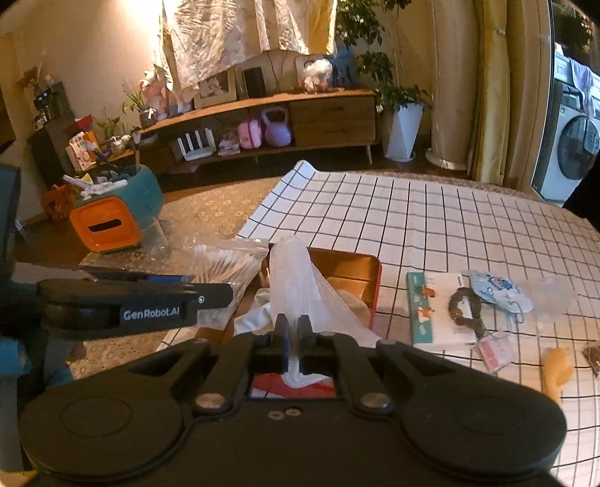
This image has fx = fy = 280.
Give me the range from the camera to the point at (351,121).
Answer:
Approx. 1509 mm
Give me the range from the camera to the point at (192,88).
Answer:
Approx. 1620 mm
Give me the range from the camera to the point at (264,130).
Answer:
Approx. 1648 mm
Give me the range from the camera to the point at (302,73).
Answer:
Approx. 1561 mm
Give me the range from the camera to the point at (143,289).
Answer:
Approx. 133 mm
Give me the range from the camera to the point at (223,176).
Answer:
Approx. 1821 mm
